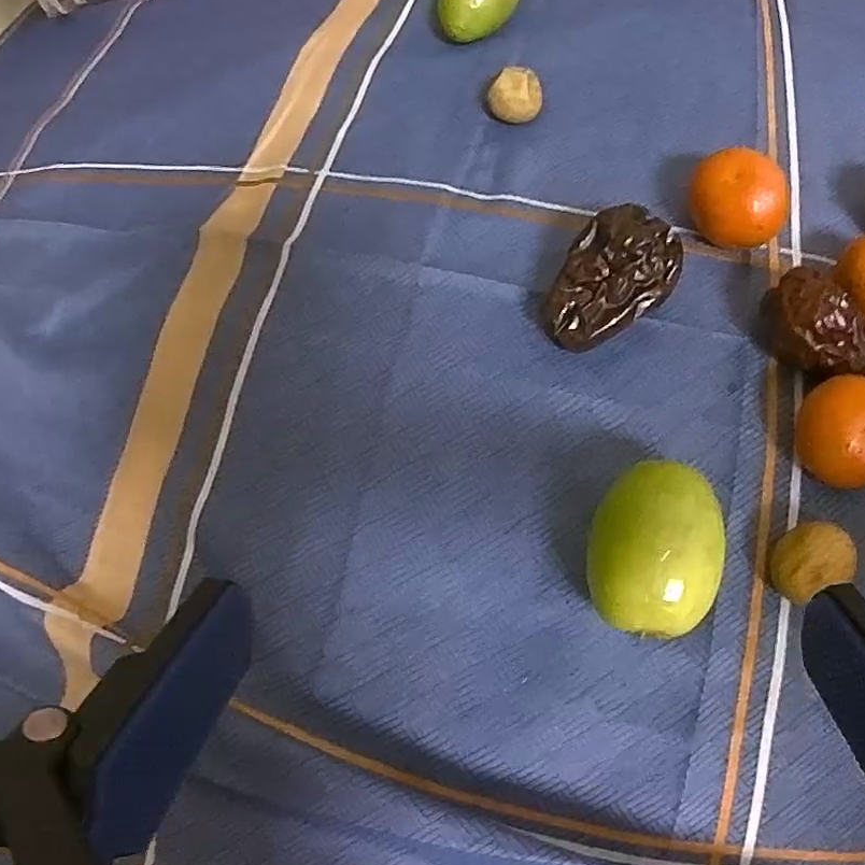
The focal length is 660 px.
**Compared to 20 mm, is the large green fruit at (657,537) wider? Format: JSON**
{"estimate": true}

**Camera-to-large green fruit at (657,537) range (millimetres)? Format: JSON**
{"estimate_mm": 163}

**What distance separates the large green fruit at (657,537) from the small tan fruit at (812,556) (millimetres)? Format: JSON**
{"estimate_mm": 50}

